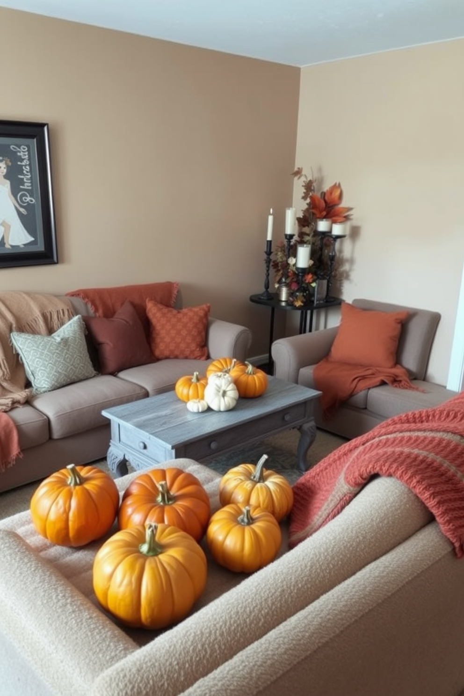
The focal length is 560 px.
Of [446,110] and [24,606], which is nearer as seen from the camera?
[24,606]

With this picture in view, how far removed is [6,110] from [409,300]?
2.81 m

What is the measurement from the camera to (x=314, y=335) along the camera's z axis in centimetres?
375

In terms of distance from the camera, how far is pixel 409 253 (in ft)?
12.8

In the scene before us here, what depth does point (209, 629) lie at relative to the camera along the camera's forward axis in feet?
3.00

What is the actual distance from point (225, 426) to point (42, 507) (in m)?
1.13

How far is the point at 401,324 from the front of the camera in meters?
3.65

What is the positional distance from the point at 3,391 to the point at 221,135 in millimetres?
2404

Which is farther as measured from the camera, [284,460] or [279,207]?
[279,207]

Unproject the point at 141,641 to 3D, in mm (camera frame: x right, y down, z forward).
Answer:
(-199, 640, 1228)

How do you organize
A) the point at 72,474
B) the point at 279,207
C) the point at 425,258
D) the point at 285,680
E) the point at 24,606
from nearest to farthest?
the point at 285,680 < the point at 24,606 < the point at 72,474 < the point at 425,258 < the point at 279,207

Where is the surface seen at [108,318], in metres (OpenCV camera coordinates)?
(-0.76, -0.18, 3.48)

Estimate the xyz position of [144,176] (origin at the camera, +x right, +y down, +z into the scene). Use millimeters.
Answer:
(-591, -1158, 3783)

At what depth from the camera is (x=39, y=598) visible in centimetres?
114

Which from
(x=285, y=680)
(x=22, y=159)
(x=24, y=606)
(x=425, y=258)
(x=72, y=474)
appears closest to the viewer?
(x=285, y=680)

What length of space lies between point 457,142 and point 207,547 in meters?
3.09

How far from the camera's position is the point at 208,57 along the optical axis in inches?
152

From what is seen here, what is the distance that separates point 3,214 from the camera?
3219 mm

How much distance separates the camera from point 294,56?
4012mm

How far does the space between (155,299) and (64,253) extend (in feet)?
2.13

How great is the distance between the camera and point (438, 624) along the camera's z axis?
45.3 inches

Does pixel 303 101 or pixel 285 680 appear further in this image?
pixel 303 101

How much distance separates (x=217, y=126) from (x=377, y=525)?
3518mm
